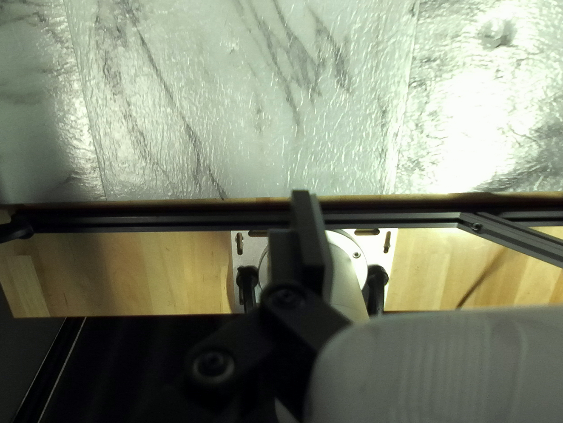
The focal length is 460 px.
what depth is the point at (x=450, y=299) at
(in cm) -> Roughly 58.9 cm.
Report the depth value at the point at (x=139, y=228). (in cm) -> Roughly 49.2 cm.
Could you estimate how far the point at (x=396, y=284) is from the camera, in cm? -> Approximately 57.2 cm.
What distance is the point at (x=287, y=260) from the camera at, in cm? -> Its depth is about 12.7 cm.
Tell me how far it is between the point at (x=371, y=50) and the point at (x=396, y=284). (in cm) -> Estimated: 28.0 cm.
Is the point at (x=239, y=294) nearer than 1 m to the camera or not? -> Yes
